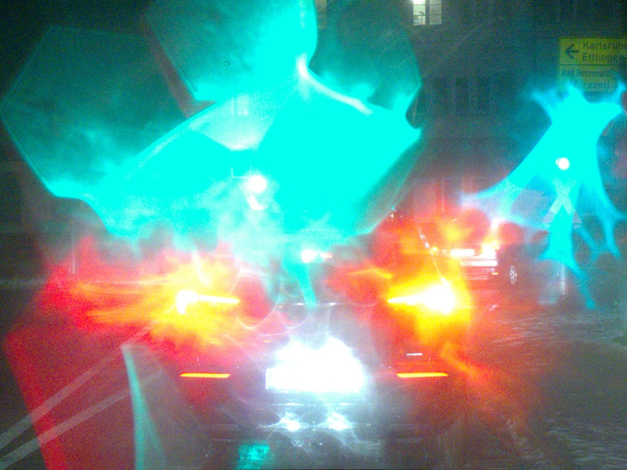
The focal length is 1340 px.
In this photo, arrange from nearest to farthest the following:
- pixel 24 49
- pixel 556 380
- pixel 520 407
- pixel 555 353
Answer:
pixel 520 407
pixel 556 380
pixel 555 353
pixel 24 49

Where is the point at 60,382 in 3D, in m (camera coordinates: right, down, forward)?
(-2.42, 1.40, 12.87)

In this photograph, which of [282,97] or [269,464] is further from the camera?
[282,97]

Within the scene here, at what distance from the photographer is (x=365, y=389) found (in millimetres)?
7204

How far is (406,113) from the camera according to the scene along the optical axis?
4784 cm

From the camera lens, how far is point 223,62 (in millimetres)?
49321

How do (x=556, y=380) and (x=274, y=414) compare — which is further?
(x=556, y=380)

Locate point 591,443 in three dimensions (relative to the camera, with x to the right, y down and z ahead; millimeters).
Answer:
(1794, 1338, 8644)

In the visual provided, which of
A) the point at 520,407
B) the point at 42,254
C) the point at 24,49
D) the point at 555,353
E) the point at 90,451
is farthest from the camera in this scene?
the point at 24,49

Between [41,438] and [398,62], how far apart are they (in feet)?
129

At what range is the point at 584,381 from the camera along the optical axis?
1180 cm

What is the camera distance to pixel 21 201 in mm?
49624

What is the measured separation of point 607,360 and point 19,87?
57669mm

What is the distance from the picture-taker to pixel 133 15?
74.9 metres

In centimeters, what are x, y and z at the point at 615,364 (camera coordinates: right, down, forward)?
(294, 125, 1301)

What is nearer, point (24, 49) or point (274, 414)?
point (274, 414)

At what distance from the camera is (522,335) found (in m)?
16.8

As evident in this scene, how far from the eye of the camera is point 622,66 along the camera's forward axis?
82.1ft

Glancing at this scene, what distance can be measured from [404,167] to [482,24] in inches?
227

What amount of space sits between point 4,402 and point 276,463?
203 inches

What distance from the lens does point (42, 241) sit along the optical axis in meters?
47.9

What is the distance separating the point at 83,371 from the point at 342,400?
23.5ft

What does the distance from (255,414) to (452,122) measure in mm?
40986
